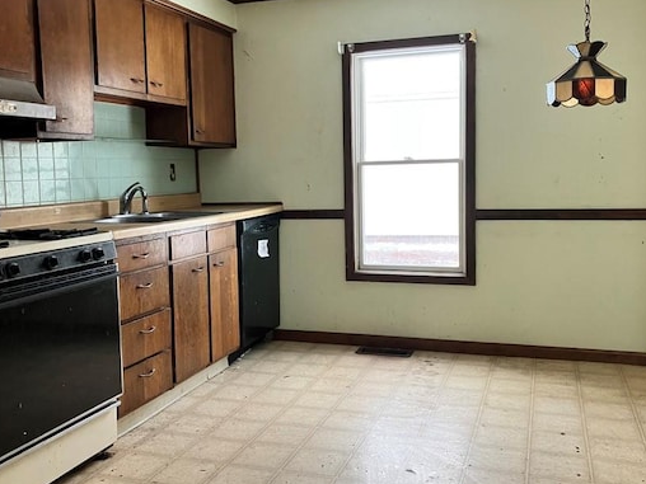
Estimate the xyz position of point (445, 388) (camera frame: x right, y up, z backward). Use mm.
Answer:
(680, -811, -3576)

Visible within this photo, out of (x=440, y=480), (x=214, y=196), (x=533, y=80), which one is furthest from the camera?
(x=214, y=196)

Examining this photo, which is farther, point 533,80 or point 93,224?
point 533,80

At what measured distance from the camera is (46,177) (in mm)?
3321

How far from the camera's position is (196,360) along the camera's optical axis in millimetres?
3531

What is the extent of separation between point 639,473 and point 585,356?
152 centimetres

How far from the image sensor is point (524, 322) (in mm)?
4130

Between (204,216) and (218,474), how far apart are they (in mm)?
1534

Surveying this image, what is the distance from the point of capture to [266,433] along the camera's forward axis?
3.00 metres

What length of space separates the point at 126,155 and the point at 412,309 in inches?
83.3

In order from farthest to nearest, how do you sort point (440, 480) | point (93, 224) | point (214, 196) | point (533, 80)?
point (214, 196), point (533, 80), point (93, 224), point (440, 480)

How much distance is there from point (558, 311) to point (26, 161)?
3.20 m

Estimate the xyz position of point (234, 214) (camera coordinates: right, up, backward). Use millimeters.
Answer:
(-543, 172, -3928)

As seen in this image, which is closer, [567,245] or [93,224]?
[93,224]

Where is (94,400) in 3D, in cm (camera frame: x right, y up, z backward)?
(-95, -66, -266)

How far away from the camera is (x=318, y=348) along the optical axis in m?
4.43

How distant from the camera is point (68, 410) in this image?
98.5 inches

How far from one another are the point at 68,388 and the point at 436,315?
2515 millimetres

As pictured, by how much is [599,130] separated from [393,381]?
1948mm

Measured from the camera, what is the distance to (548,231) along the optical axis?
4026 millimetres

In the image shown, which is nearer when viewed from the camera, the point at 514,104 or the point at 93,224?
the point at 93,224

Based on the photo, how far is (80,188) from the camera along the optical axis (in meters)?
3.57

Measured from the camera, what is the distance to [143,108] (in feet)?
13.5
